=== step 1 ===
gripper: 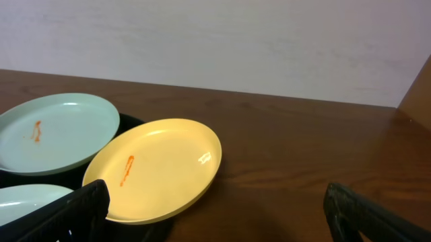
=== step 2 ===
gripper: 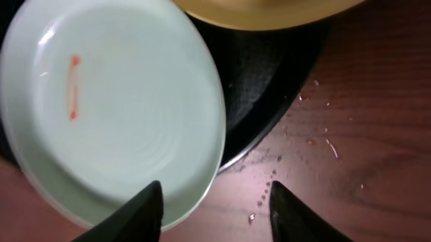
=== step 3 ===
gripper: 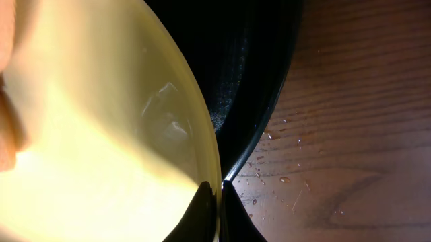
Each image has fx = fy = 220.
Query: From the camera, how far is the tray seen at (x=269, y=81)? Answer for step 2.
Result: 0.147 m
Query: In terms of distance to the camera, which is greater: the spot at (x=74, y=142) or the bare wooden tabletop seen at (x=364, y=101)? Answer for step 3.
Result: the bare wooden tabletop seen at (x=364, y=101)
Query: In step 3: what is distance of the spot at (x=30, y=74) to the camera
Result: 0.097 m
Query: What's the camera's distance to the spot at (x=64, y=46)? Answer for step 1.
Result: 0.549 m
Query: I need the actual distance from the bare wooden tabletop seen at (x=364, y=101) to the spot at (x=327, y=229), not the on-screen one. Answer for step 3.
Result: 0.101 m
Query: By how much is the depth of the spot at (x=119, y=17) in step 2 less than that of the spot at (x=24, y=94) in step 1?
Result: 0.332 m
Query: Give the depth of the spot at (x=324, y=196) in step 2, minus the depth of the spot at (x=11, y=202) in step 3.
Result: 0.048 m
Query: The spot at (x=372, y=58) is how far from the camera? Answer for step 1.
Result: 0.549 m
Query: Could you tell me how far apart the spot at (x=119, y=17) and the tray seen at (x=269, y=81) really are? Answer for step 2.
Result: 0.116 m
